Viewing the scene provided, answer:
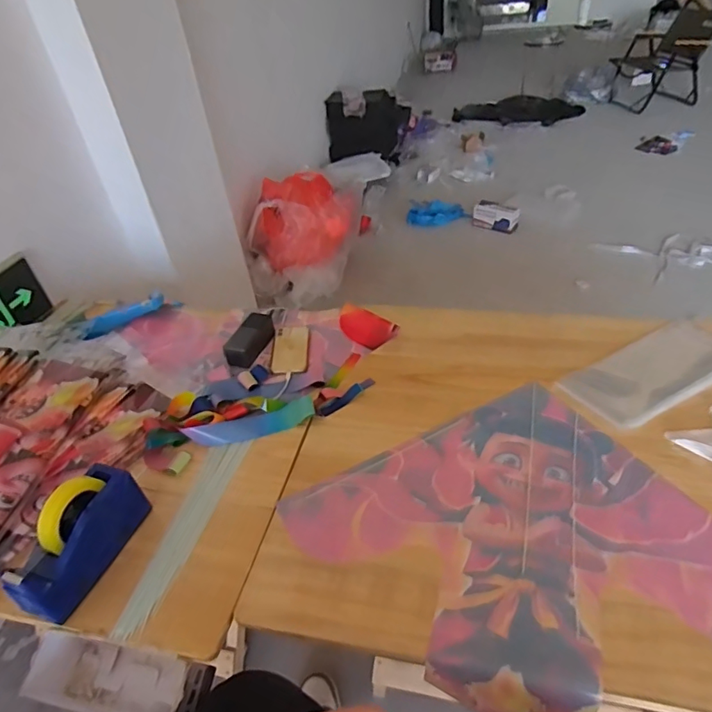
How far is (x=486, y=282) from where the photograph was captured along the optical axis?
2.200 m

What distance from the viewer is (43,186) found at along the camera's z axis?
127.2 cm

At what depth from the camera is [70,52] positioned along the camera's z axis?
4.173 feet

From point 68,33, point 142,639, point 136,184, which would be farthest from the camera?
point 136,184

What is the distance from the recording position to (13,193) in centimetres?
119.2

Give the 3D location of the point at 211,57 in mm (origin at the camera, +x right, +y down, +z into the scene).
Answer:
(-590, -1192, 2228)

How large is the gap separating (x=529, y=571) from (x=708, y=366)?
533 mm

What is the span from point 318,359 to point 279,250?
122.3 centimetres

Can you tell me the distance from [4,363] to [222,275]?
3.210 ft

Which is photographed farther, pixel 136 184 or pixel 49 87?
pixel 136 184

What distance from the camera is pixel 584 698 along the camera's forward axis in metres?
0.535

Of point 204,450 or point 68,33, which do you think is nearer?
point 204,450

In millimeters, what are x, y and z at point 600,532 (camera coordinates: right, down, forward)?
(344, 252, 693)

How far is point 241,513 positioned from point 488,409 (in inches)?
18.11

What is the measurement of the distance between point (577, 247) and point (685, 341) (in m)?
1.407

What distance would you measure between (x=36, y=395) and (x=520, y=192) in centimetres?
245.0

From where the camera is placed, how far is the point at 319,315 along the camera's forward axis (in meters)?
1.184

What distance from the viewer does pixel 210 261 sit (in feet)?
5.804

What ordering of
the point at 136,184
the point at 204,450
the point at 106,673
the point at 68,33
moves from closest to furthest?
the point at 106,673
the point at 204,450
the point at 68,33
the point at 136,184

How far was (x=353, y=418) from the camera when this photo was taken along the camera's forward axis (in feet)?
3.031

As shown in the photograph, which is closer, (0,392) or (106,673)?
(106,673)

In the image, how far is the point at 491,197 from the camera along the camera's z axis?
8.956ft

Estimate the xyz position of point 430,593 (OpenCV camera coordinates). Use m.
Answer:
(0.100, 0.319, 0.645)
